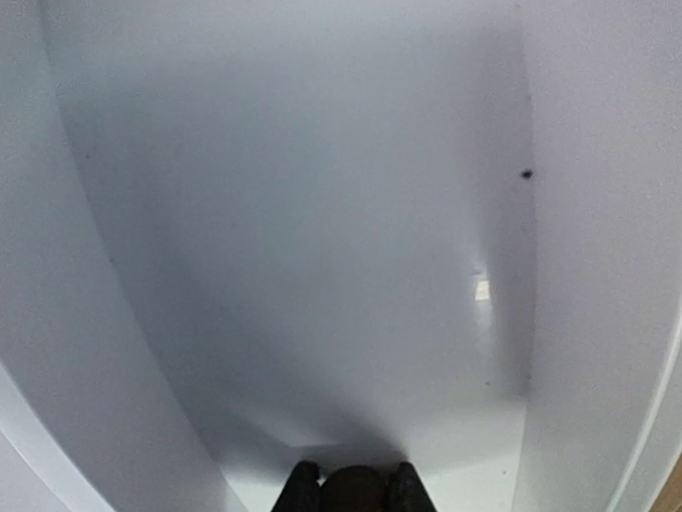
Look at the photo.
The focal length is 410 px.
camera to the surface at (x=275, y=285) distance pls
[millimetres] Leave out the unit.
69
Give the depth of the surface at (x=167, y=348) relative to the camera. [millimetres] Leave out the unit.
75
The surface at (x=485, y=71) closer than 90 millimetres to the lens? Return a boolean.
True
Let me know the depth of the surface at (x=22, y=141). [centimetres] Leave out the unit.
4.9
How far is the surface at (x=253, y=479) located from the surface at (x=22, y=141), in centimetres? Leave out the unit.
9.0
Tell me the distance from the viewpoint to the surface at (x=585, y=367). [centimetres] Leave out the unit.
5.2
